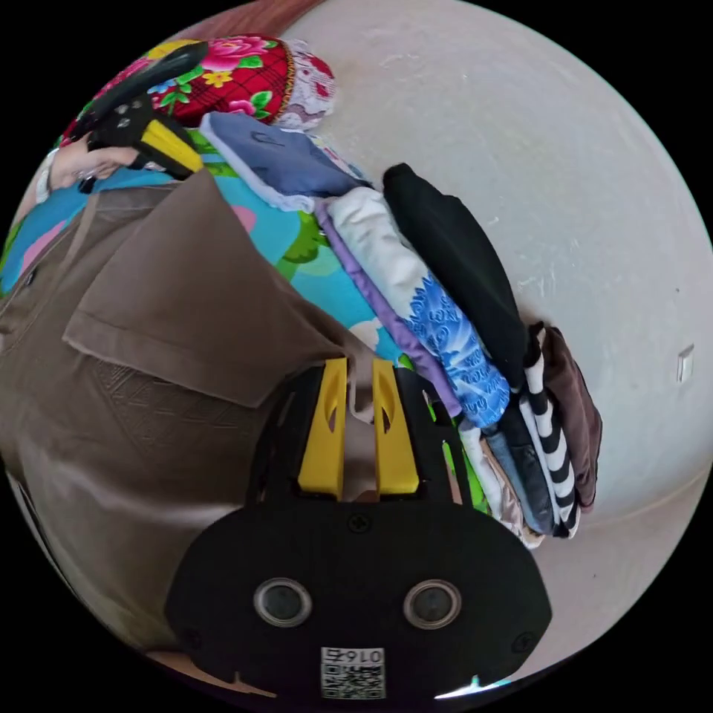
The spot at pixel column 521, row 368 — depth? -> 260 millimetres
The spot at pixel column 534, row 257 and the spot at pixel column 350, row 208: which one is nearer to the camera? -> the spot at pixel column 350, row 208
how far the spot at pixel column 350, row 208 from the spot at pixel column 534, row 257 -> 551 millimetres
Estimate the distance between the camera and the spot at pixel column 431, row 266. -> 279 millimetres
What's the z-distance of the spot at pixel column 314, row 197 from the camera? -> 329 millimetres
I need to know: is the spot at pixel column 296, row 452 nearer the camera than the spot at pixel column 541, row 332 is? -> yep
